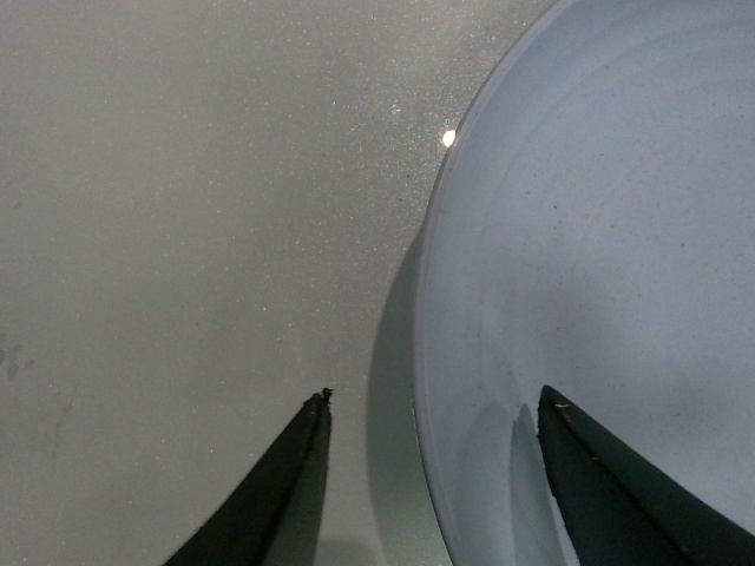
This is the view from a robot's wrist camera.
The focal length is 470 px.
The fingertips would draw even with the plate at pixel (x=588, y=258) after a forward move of 28 mm.
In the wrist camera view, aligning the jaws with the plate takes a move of 44 mm right and 17 mm up.
